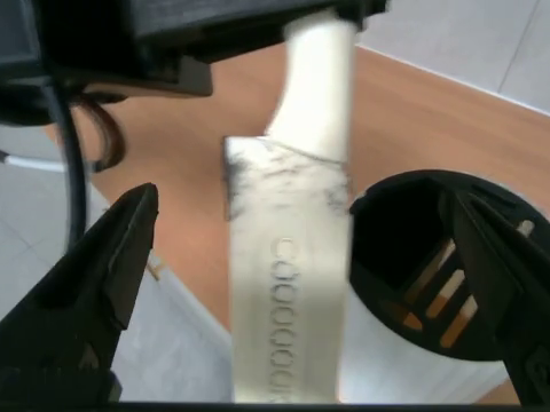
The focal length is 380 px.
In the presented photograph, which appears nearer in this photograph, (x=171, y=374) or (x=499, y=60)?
(x=499, y=60)

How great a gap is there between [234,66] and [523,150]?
0.59 m

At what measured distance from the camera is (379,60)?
0.77 metres

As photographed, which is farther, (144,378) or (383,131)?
(144,378)

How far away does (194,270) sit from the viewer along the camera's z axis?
18.94 inches

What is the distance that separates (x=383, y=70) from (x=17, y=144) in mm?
876

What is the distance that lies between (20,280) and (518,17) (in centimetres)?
129.9

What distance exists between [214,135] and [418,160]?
0.35m

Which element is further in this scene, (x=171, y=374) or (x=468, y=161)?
(x=171, y=374)

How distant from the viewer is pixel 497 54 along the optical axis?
1.957 feet

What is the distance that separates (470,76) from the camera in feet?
2.13

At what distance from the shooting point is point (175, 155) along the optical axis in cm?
64.9

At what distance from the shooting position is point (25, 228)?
1020 mm

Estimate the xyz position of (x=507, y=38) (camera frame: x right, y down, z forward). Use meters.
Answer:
(0.358, -0.260, 0.574)

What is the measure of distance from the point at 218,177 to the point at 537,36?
52.0 centimetres

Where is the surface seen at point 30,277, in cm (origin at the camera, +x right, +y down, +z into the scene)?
(-71.2, 20.8, 107.5)

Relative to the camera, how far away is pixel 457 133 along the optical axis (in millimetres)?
622

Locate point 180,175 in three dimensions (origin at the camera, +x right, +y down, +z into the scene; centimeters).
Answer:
(-15.5, -5.0, 61.0)

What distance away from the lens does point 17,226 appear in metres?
1.03

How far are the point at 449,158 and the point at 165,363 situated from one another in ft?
3.54

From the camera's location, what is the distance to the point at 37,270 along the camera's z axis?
1089mm
